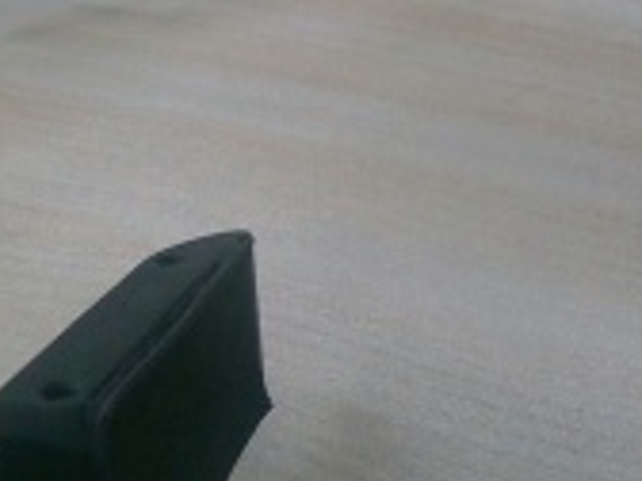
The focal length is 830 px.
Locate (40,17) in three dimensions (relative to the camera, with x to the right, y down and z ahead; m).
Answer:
(-0.055, -0.045, 0.180)

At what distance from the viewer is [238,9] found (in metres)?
0.167

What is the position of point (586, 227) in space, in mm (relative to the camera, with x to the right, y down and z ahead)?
(41, -2, 125)

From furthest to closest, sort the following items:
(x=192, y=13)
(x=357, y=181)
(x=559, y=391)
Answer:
(x=192, y=13)
(x=357, y=181)
(x=559, y=391)

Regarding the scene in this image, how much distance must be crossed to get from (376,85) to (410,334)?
0.160 ft

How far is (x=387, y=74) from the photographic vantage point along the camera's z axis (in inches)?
5.91

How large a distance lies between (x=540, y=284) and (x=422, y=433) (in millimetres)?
28

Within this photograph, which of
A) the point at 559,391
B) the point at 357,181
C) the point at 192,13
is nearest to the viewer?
the point at 559,391

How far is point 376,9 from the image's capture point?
0.158m

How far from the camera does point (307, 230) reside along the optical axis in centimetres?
13.9

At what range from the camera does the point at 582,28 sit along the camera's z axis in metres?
0.143

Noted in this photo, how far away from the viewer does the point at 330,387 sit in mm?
126

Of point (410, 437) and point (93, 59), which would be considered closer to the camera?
point (410, 437)

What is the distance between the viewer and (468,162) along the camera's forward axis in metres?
0.137

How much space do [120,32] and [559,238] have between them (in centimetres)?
9.8

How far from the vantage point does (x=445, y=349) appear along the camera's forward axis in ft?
0.400

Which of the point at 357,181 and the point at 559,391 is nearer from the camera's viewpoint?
the point at 559,391

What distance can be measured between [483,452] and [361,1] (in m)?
0.089

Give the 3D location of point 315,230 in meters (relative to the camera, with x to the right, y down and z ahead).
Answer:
(0.000, -0.002, 0.138)

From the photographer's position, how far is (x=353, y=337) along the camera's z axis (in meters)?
0.127

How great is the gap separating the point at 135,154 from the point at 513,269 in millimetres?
72

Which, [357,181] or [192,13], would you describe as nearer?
[357,181]
